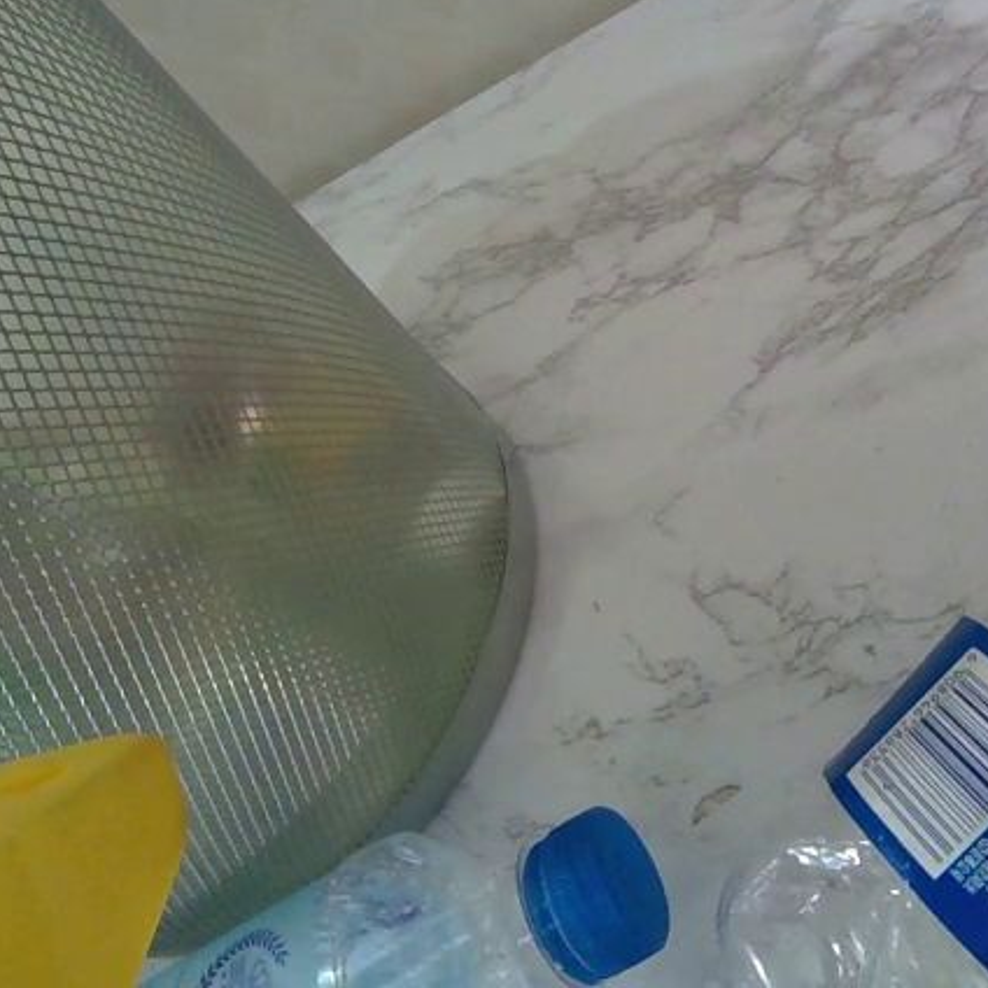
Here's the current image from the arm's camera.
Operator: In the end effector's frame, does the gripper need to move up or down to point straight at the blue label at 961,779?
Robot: Down
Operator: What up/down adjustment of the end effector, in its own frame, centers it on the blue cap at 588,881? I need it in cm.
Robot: Down: 8.9cm
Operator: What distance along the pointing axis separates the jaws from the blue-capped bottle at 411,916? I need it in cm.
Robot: 6.6cm
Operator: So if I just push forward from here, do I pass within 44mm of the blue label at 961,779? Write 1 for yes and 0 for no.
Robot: 0
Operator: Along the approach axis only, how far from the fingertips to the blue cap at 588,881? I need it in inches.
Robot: 2.5in
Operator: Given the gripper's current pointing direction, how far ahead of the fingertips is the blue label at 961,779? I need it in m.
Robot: 0.045m
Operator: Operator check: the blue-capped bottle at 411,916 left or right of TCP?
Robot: Left
